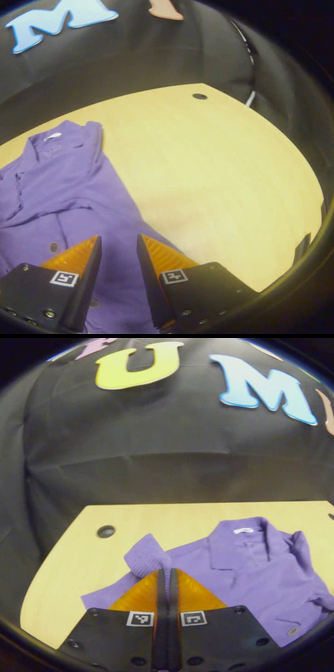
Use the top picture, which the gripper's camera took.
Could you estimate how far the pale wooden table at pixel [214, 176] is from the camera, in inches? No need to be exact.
It's 10 inches away.

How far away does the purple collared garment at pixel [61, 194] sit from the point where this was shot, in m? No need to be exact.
About 0.19 meters.

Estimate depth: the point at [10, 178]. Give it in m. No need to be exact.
About 0.22 meters from the camera.

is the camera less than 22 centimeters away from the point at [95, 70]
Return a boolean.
False

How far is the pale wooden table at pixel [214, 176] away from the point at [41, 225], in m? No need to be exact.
~0.31 meters

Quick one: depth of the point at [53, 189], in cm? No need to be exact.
Around 20 centimeters.

